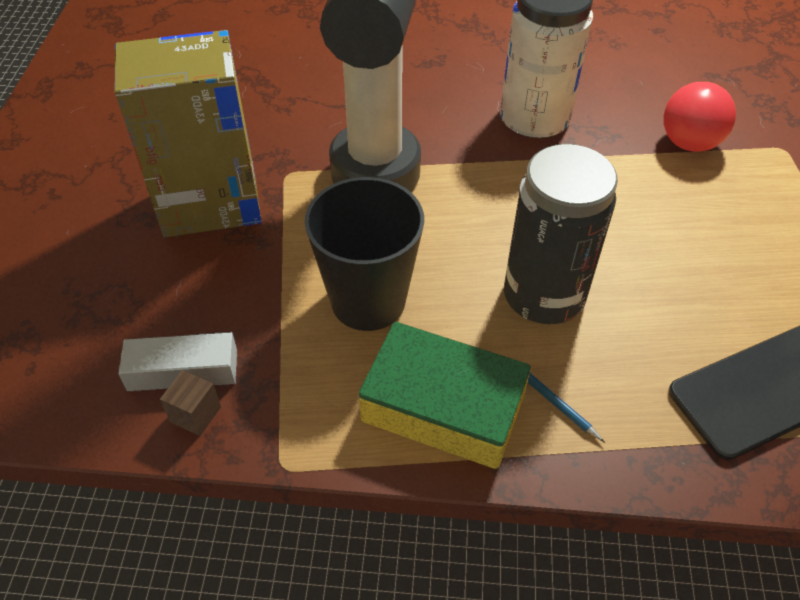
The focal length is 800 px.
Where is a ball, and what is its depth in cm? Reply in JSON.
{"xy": [699, 116], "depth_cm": 75.5}
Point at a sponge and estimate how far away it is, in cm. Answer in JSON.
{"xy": [444, 393], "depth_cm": 58.1}
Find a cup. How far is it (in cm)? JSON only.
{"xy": [365, 235], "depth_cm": 67.1}
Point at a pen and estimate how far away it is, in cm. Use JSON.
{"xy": [563, 407], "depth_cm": 61.3}
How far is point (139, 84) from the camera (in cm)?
60.8
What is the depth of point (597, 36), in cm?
92.8
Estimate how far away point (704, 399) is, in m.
0.617
